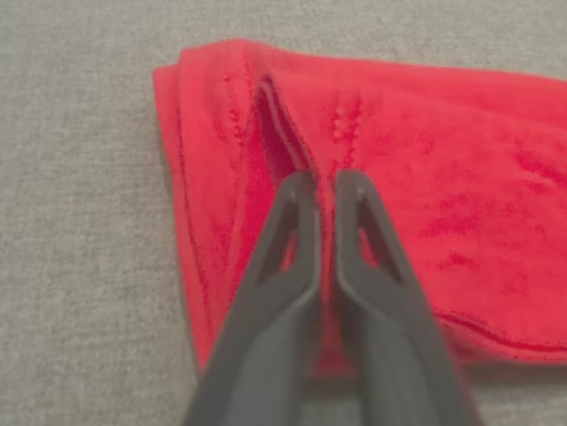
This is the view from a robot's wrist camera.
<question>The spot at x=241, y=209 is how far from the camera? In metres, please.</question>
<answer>approximately 0.129 metres</answer>
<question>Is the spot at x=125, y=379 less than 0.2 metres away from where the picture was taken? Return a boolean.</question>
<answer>true</answer>
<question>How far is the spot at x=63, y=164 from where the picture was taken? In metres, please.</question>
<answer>approximately 0.169 metres</answer>
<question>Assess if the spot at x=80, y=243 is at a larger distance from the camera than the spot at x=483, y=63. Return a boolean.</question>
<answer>false</answer>
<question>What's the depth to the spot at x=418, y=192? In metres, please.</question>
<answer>approximately 0.123 metres</answer>
